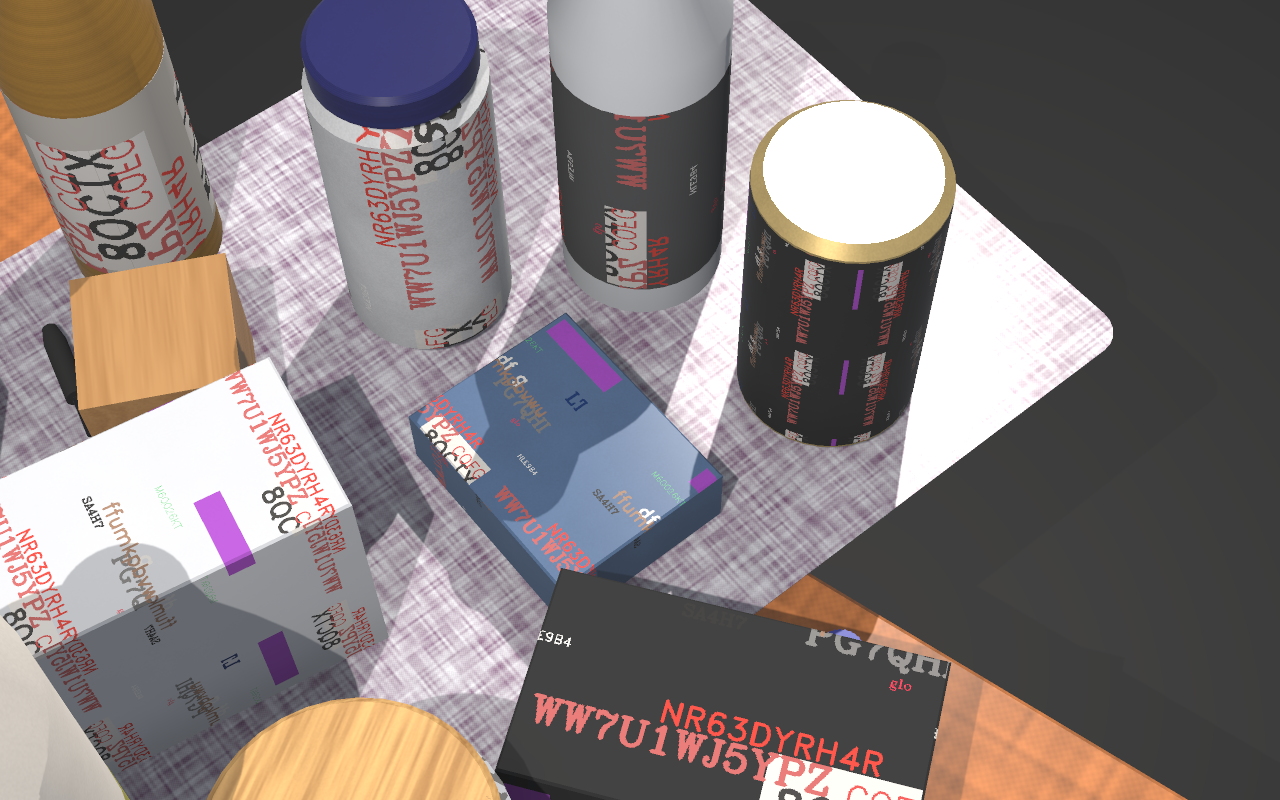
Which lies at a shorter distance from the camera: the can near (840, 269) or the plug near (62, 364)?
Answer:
the can
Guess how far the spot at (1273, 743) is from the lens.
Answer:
1.35 meters
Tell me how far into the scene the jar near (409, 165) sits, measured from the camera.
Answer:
0.62 meters
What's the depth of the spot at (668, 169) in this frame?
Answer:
0.65 meters
